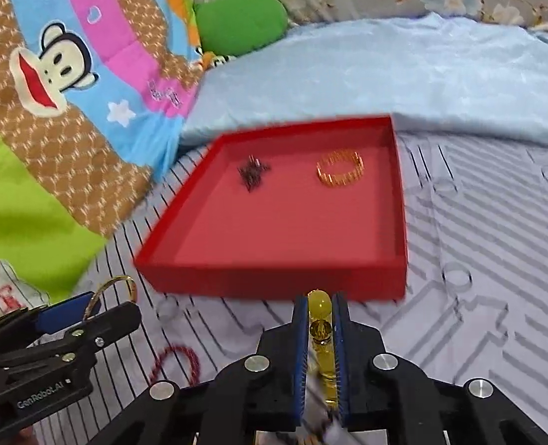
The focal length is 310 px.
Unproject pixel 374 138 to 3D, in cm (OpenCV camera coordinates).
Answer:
(12.7, -10.9, 37.2)

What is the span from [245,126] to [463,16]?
939mm

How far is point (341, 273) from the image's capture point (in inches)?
7.99

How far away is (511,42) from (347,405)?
1.01 meters

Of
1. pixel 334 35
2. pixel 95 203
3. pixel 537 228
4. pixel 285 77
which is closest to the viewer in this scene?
pixel 537 228

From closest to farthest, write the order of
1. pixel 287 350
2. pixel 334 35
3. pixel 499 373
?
pixel 287 350
pixel 499 373
pixel 334 35

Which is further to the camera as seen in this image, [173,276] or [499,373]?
[173,276]

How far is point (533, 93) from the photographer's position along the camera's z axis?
351 millimetres

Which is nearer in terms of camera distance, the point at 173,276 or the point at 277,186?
the point at 173,276

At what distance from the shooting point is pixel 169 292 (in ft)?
0.95

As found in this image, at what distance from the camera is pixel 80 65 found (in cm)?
47.1

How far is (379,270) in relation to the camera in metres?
0.19

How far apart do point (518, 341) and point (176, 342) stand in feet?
0.91

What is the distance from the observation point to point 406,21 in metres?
0.80

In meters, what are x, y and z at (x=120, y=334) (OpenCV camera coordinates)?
(-0.093, 0.064, 0.157)

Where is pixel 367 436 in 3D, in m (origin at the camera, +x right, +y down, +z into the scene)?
(0.054, 0.136, 0.155)

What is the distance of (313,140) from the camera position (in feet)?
1.30

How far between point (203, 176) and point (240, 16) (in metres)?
0.81

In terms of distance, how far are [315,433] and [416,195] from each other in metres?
0.25

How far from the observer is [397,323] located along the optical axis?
20.6 centimetres

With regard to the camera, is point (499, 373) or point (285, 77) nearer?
point (499, 373)

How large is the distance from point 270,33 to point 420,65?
0.63m

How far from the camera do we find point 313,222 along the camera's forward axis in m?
0.31
